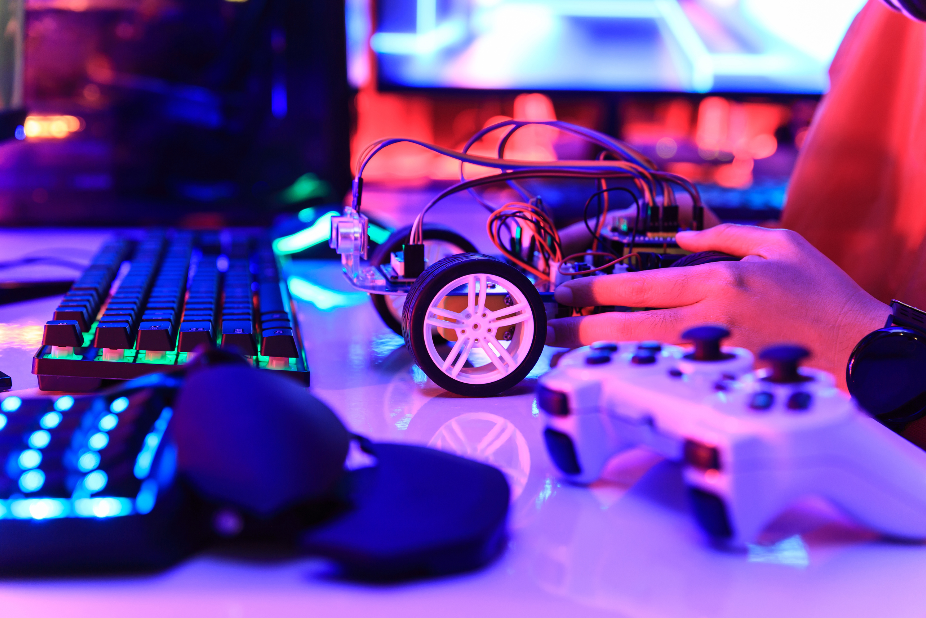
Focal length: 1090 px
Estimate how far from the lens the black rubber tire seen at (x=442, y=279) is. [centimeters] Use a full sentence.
The range from the camera to the black rubber tire seen at (x=442, y=279) is 49.5 centimeters.

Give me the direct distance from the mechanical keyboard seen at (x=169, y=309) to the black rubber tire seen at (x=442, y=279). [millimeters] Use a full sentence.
In the real scene, the mechanical keyboard seen at (x=169, y=309) and the black rubber tire seen at (x=442, y=279) are separated by 145 millimeters, point to point.

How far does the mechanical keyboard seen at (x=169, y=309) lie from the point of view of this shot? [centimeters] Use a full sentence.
Measured from the camera, the mechanical keyboard seen at (x=169, y=309) is 54.3 centimeters away.

